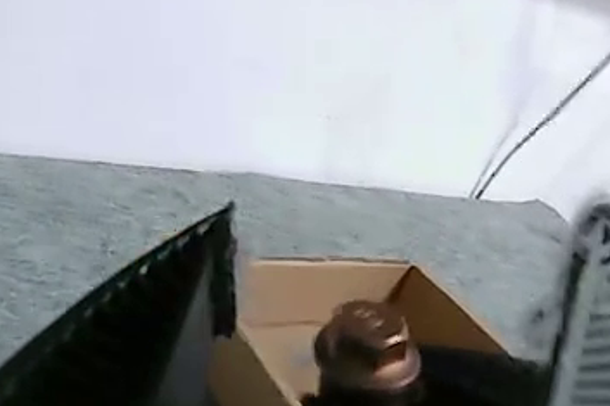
toward the box at (261, 372), the camera-relative depth direction for the copper bolt at (365, 349): farther
In the photo, the box at (261, 372) appears, relative to the copper bolt at (365, 349), more to the left.
